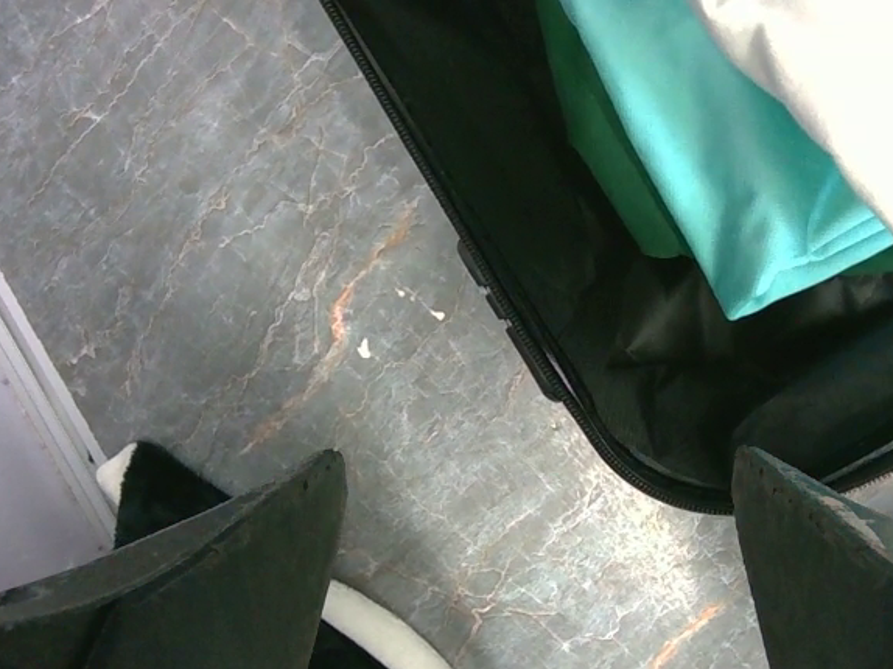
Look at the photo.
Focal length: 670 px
Input: What's the sideways correction so the jaws line up with the teal garment at (714, 187)?
A: left 6.4 cm
B: right 6.4 cm
Output: B
Input: How much reach is still needed along the approach axis to get level with the teal garment at (714, 187)?
A: 12.4 cm
B: 17.6 cm
Output: A
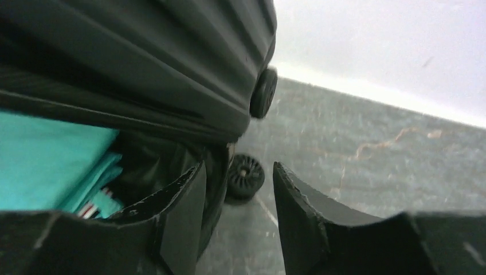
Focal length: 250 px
Input: What's the sideways correction so the jaws line up with the wheel at (245, 177) (centimetres)?
Output: Right 0.6 cm
Input: How much reach is still needed along the approach axis to get level with the wheel at (245, 177)?
A: 6.9 cm
B: 11.8 cm
Output: A
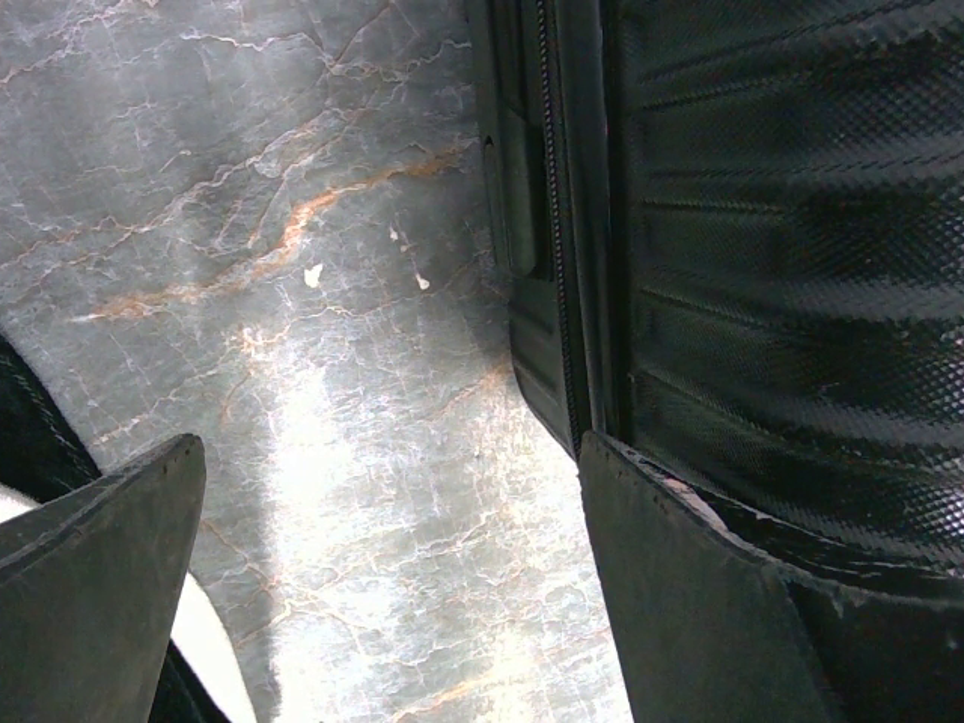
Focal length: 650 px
Input: What's the sideways correction so the jaws line up with the luggage at (803, 226)?
A: right 7.3 cm
B: left 7.3 cm
Output: A
Input: How much reach is still needed along the approach axis to get level with the luggage at (803, 226) (centimetres)?
Output: 0.9 cm
